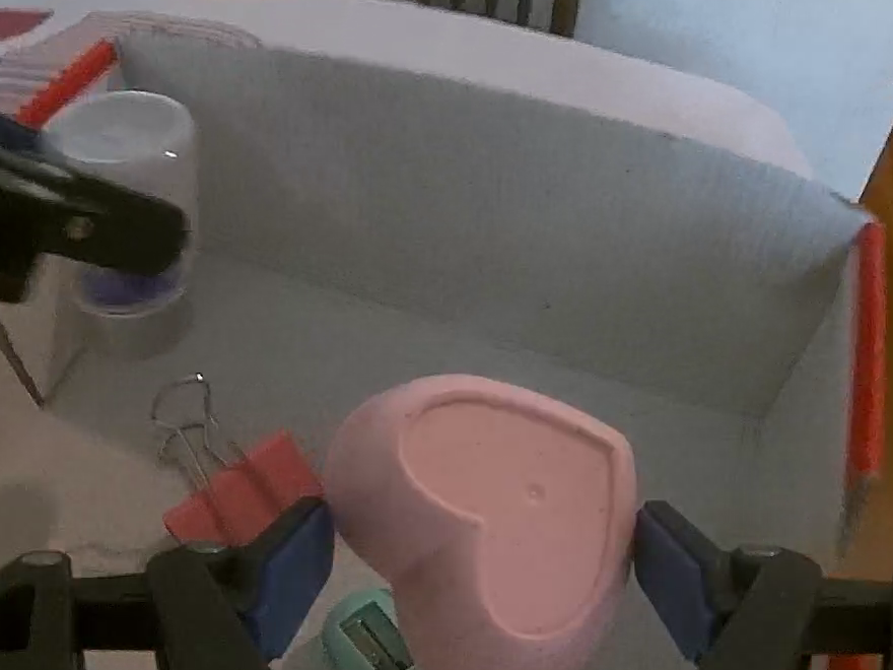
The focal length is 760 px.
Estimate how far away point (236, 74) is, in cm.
24.9
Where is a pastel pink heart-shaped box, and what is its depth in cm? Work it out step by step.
Location: (489, 499)
Endpoints: (418, 380), (587, 661)
Size in the image = sqrt((587 - 418)^2 + (661 - 380)^2) = 328 px
Physical size ≈ 5.8 cm
Distance = focal length * physical size / size in the image = 760 * 5.8 / 328 = 13.4 cm
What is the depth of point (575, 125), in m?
0.226
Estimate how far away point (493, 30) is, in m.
0.459
